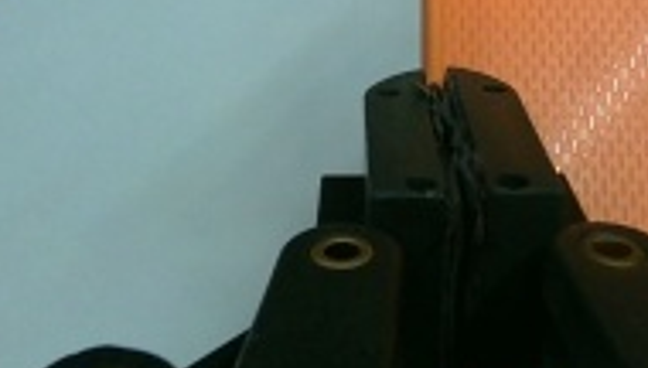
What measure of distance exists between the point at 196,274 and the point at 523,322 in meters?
0.19

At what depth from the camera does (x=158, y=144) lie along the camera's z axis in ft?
0.93

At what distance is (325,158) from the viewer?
0.880 feet

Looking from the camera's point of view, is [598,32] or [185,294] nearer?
[598,32]

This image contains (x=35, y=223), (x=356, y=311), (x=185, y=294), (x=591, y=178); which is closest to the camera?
(x=356, y=311)

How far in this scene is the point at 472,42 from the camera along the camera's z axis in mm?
105

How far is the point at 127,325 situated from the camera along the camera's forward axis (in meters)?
0.25

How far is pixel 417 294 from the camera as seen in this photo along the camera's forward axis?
2.84 inches

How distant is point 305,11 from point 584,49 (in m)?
0.21

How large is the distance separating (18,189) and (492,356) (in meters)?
0.25

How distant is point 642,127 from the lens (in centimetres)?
10.1

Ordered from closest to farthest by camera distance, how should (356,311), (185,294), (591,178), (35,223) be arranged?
1. (356,311)
2. (591,178)
3. (185,294)
4. (35,223)

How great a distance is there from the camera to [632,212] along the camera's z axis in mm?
99

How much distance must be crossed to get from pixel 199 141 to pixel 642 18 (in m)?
0.20

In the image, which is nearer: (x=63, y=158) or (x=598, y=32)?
(x=598, y=32)

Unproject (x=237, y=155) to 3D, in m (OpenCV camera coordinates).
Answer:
(-0.031, -0.011, 0.275)

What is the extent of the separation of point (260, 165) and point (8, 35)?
142 mm

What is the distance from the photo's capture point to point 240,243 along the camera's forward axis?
257 mm

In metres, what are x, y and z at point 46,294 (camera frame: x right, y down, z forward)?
(-0.093, 0.037, 0.259)

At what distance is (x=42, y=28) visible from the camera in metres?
0.33

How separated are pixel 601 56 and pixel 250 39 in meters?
0.22

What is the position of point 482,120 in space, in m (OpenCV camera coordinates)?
(0.017, -0.007, 0.080)

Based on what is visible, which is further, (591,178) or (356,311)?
(591,178)
